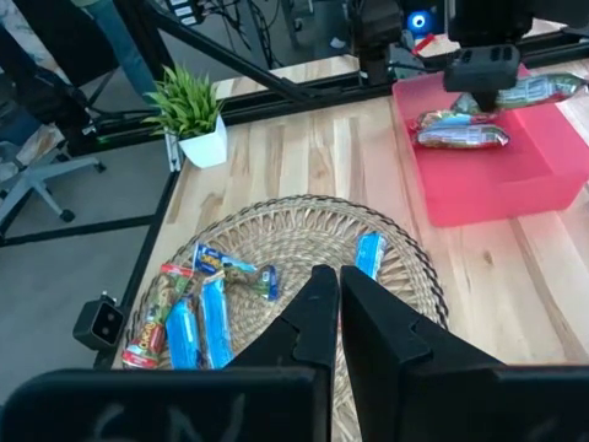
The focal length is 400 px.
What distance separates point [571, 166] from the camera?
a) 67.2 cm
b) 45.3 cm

b)

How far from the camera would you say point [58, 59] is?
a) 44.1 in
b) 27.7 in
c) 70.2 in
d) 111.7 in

d)

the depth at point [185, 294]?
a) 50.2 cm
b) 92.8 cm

a)

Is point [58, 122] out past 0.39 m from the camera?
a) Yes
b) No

a)

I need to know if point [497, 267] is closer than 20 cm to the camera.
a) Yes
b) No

b)

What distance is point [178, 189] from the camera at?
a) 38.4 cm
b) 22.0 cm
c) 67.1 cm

c)

